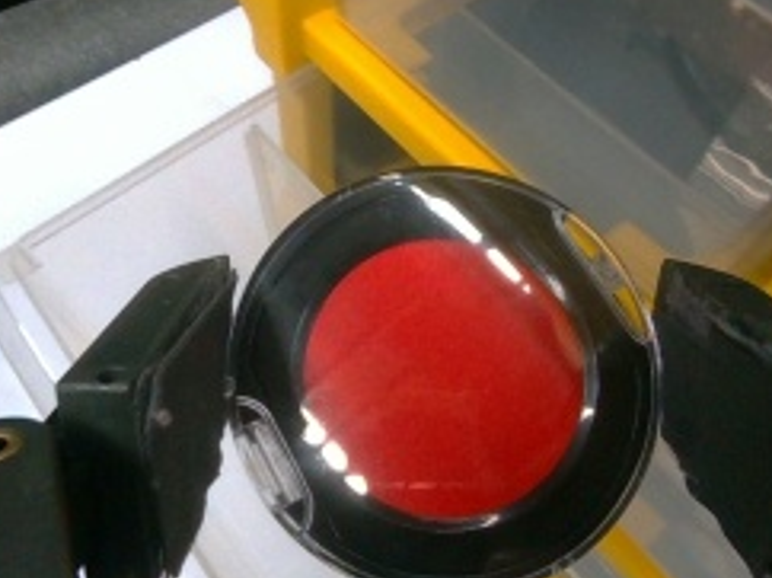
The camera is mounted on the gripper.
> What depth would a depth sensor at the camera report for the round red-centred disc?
8 centimetres
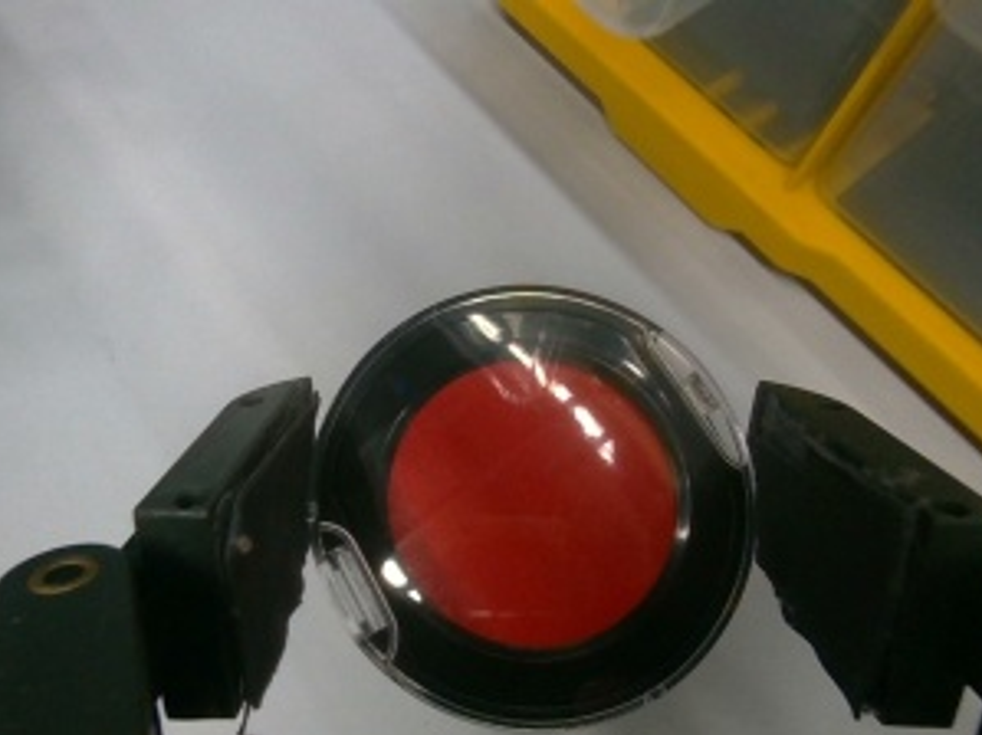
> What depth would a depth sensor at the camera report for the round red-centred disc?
8 centimetres
